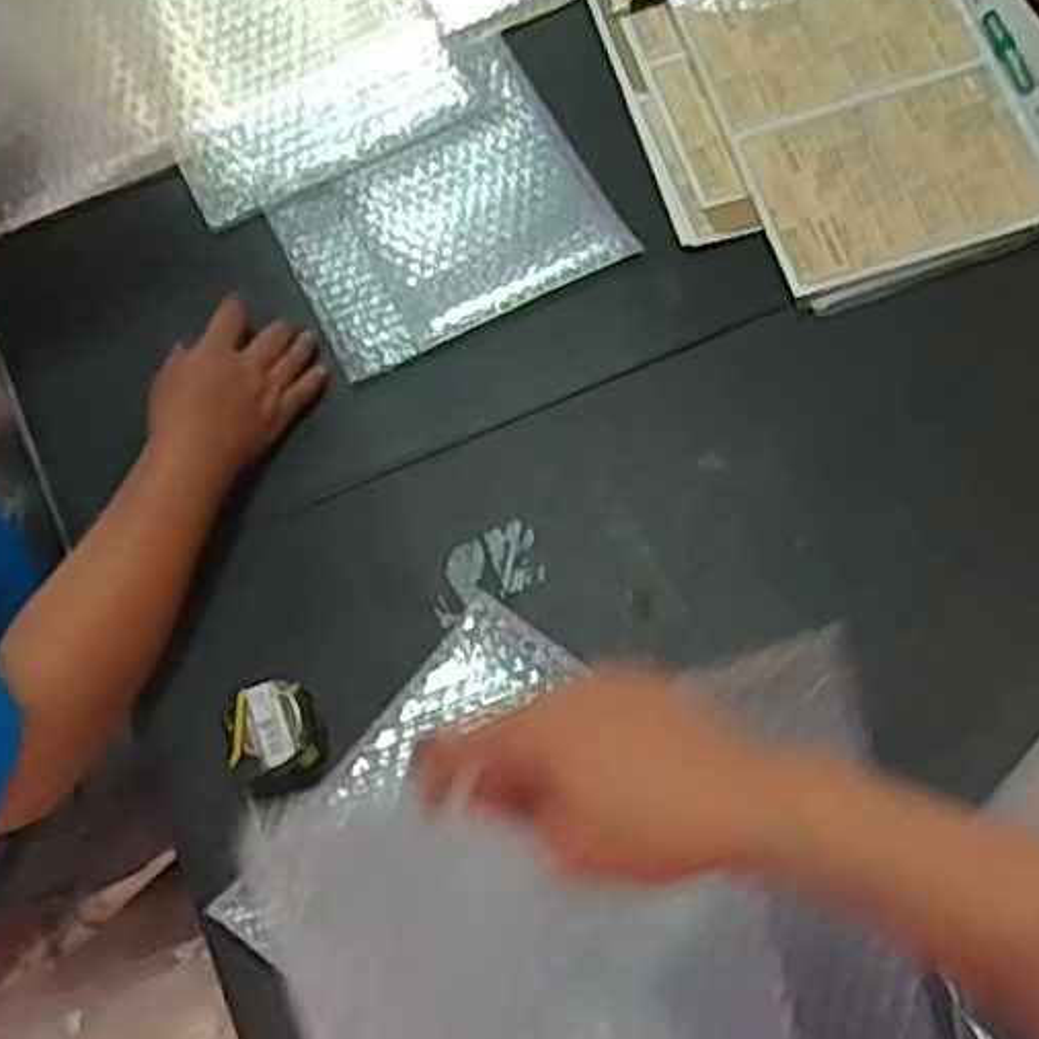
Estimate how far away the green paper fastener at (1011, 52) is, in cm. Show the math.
Endpoints: (985, 11), (1029, 93)
Physical span ≈ 7.1 cm
Span in pixels = √((1029 - 985)² + (93 - 11)²) = 93 px
Focal length ≈ 1170 px
Depth = focal length × physical span / span in pixels = 1170 × 7.1 / 93 = 89.3 cm
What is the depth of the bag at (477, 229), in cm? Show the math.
Endpoints: (295, 279), (571, 143)
Physical span ≈ 23.0 cm
Span in pixels = √((571 - 295)² + (279 - 143)²) = 308 px
Depth = focal length × physical span / span in pixels = 1170 × 23.0 / 308 = 87.4 cm
